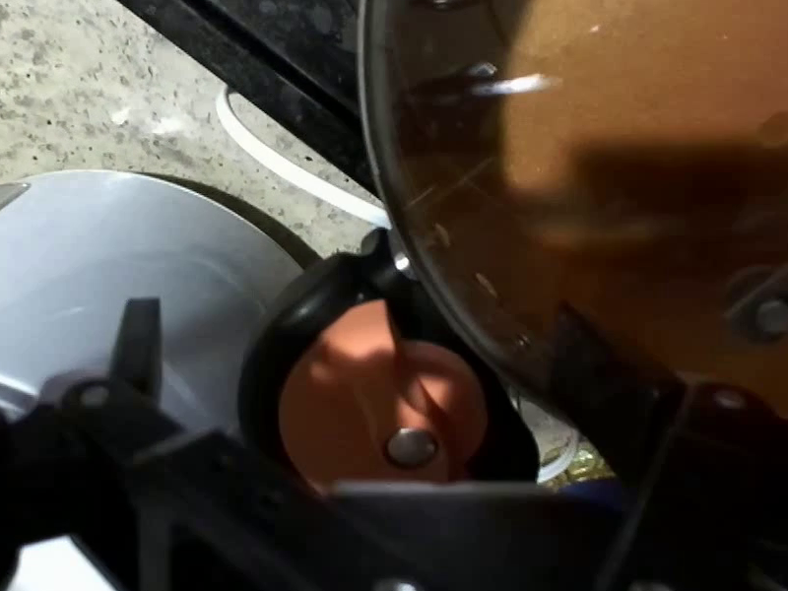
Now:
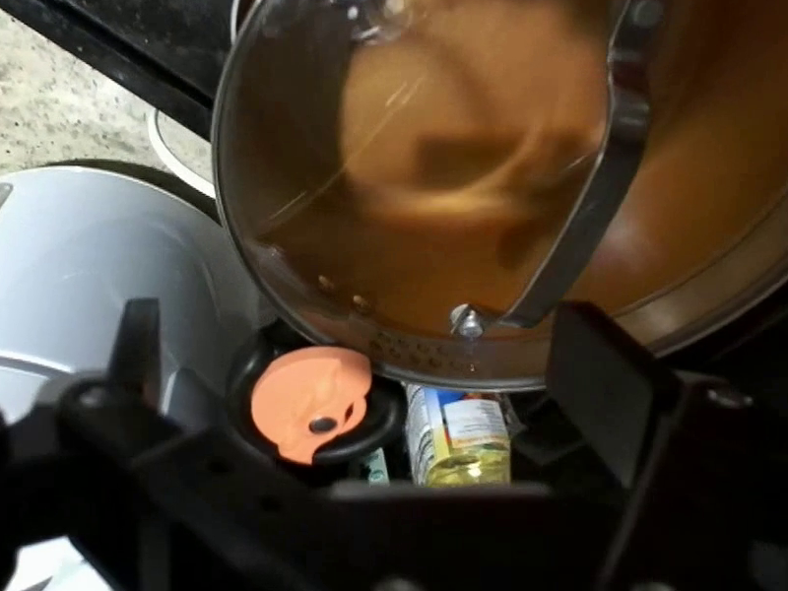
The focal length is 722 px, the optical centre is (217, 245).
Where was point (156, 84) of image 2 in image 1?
[229, 48]
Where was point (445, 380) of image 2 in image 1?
hidden
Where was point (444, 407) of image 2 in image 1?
hidden
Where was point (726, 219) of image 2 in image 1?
out of view
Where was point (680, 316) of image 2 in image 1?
out of view
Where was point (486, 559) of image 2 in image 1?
on the gripper
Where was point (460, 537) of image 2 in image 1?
on the gripper
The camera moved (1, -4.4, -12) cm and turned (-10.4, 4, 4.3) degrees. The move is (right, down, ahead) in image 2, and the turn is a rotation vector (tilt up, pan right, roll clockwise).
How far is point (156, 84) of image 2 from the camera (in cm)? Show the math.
Match in image 1: (229, 48)
Lens distortion: small
Without the rotation = (229, 48) rotated by (10.4, -4, -4.3) degrees = (156, -101)
Shift in y = -101 − 84 = -185 px
Pixels from centre = -101 − 245 = -346 px
Depth = (focal length × move down − pixels from centre × move ahead) ÷ shift = (722 × (-4.4) − (-346) × (-12)) ÷ (-185) = (-3176.8 − 4152) ÷ (-185) = -7328.8 ÷ (-185) = 39.6 cm
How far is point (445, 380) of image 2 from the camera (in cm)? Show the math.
Match in image 1: hidden, so can't triangulate
Depth ≈ 31.4 cm
